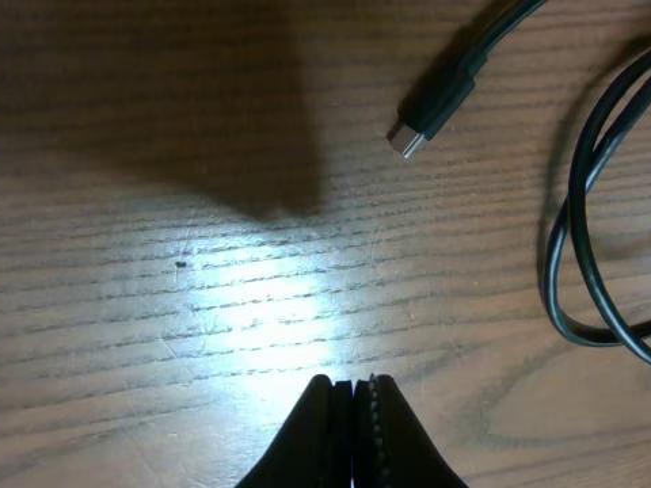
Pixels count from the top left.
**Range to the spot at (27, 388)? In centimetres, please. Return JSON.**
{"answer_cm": 12.6}

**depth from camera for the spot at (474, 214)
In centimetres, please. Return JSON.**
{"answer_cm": 13.1}

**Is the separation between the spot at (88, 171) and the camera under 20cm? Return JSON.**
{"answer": true}

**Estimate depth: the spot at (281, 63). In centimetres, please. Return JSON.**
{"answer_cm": 10.3}

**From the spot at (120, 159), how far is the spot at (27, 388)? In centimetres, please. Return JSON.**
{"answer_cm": 7.2}

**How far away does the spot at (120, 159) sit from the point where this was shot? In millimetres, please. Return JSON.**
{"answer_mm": 106}

